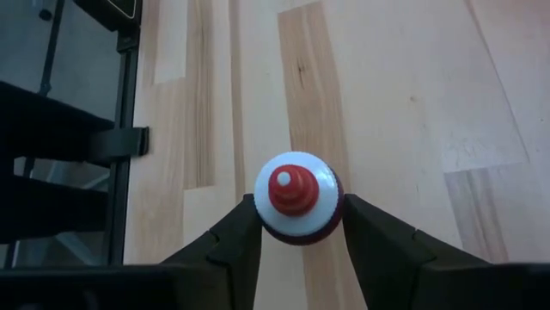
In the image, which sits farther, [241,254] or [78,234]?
[78,234]

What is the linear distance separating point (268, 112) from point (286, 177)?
125 mm

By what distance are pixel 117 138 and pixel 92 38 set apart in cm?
180.6

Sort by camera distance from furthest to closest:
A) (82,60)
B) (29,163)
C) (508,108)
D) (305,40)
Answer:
(82,60) → (29,163) → (305,40) → (508,108)

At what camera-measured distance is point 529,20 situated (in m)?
0.170

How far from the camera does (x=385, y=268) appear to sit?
0.073 m

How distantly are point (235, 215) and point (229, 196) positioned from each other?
0.379ft

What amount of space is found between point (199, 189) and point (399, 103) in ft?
0.493

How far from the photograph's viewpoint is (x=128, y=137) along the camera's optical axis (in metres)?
0.232

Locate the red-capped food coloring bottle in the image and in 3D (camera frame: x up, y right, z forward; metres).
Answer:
(297, 199), at (-0.013, 0.007, 0.089)

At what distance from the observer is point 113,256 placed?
216 mm

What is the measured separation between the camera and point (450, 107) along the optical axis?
0.169 metres

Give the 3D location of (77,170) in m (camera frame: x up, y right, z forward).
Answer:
(-0.067, -0.954, 1.330)

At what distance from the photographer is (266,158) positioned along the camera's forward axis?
0.644 ft

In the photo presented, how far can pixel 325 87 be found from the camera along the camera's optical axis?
0.196 meters

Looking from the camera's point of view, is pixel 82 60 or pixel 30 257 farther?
pixel 82 60

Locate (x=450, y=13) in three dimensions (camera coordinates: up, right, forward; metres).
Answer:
(0.096, 0.117, 0.185)

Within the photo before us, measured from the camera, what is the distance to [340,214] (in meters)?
0.100
